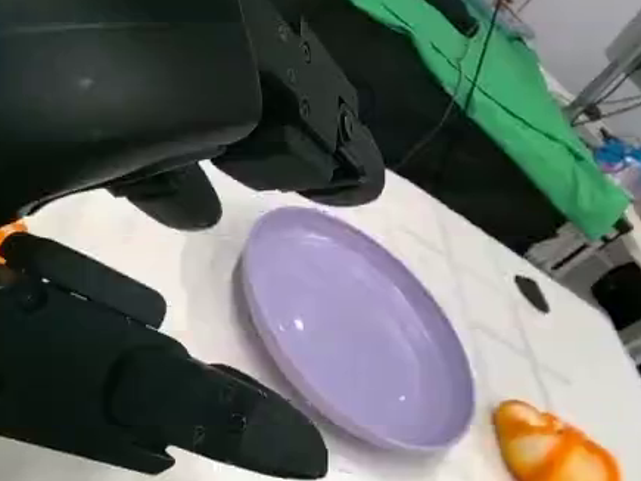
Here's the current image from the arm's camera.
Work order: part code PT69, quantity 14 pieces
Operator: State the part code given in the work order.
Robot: The part code is PT69.
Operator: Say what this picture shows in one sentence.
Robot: A black robotic gripper is held over a white tabletop with a shallow purple dish on it.
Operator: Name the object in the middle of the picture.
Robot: A shallow purple plate
Operator: Depth to the plate located at (352, 329), please. [centimeters] No need to be exact.
Robot: 42
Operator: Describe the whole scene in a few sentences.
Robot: Black gripper fingers reach in from the left over a white table holding a round, shallow purple dish. An orange and yellow object sits at the lower right, and a small black item lies farther back on the table. Behind the table are green fabric, dark material and some blurry equipment.
Operator: need distance the spot at (423, 124) to the plate located at (352, 329)
[centimeters] No need to be exact.
Robot: 51
Operator: Is it the case that the spot at (593, 139) lies farther from the camera than the spot at (218, 244)? Answer yes or no.
Robot: Yes.
Operator: How far off is the spot at (423, 124) from whoever took this picture in centimeters? No need to be exact.
Robot: 86
